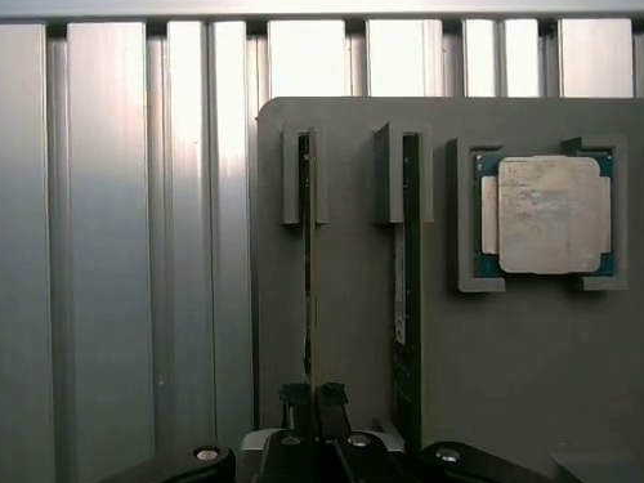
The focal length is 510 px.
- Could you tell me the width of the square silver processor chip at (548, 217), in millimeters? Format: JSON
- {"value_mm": 43}
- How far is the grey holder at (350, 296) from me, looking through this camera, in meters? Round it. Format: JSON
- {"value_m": 0.20}
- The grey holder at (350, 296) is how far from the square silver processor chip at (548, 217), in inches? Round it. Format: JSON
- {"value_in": 3}
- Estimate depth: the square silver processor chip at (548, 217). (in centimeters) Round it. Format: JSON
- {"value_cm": 18}
